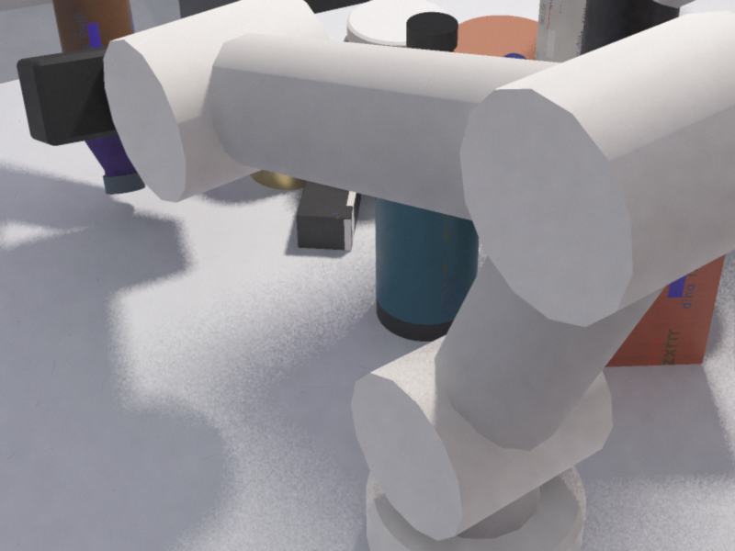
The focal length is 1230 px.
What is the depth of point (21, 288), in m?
0.862
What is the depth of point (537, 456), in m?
0.597
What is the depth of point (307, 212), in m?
0.881
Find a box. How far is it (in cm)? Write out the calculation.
Pixel: (327, 217)
Edges: (297, 213), (355, 224)
Size in pixels = √((355 - 297)² + (224 - 213)²) = 59 px
Physical size ≈ 4.2 cm
Distance = focal length × physical size / size in pixels = 1230 × 4.2 / 59 = 87.6 cm
